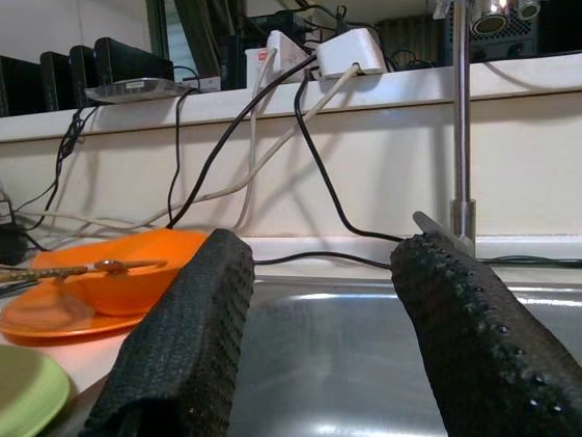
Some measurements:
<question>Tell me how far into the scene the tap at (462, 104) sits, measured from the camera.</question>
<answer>Around 0.422 m</answer>
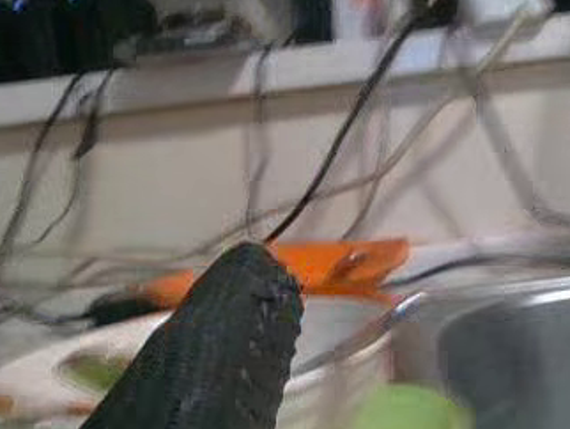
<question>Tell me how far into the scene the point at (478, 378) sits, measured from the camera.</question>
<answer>Around 0.556 m</answer>
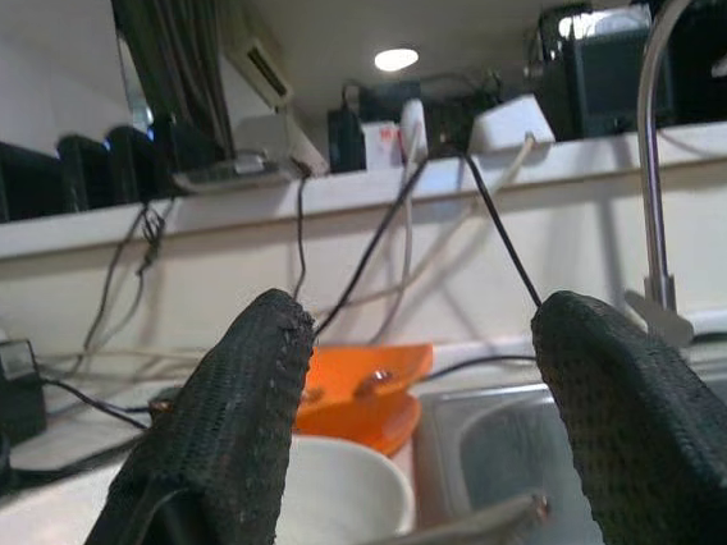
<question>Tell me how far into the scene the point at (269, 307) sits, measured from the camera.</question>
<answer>Around 0.093 m</answer>
